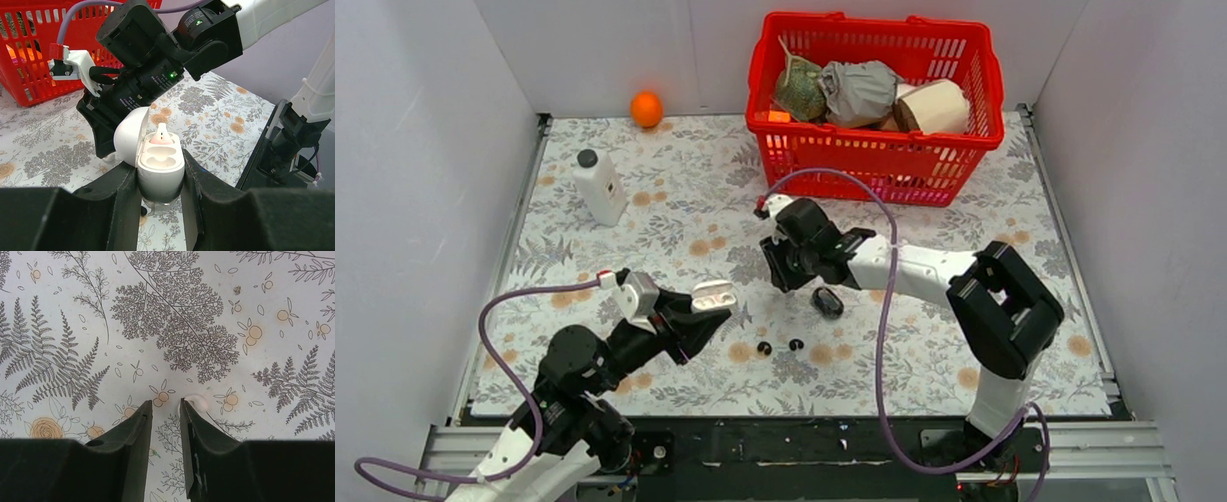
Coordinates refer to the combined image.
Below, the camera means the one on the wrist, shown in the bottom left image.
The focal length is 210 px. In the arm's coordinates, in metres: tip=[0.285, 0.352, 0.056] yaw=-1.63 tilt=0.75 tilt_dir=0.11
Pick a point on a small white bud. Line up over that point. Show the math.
Small white bud: at (199, 403)
Going straight down, the gripper lands at: (173, 394)
Offset right in the image ≈ 0.023 m
Offset up in the image ≈ -0.008 m
Image right, in the arm's axes = (cos(yaw), sin(yaw)) = (cos(-1.63), sin(-1.63)) = (-0.059, -0.998)
Image up, in the arm's axes = (-sin(yaw), cos(yaw)) = (0.998, -0.059)
Move = offset right × image right + offset up × image up = 0.023 × (-0.059, -0.998) + (-0.008) × (0.998, -0.059) = (-0.009, -0.022) m
New position = tip + move = (0.285, 0.352) + (-0.009, -0.022) = (0.276, 0.330) m
Length of the move = √((-0.009)² + (-0.022)²) = 0.024 m
Lined up before the move (within 0.02 m)? 0.024 ≥ 0.02, so no
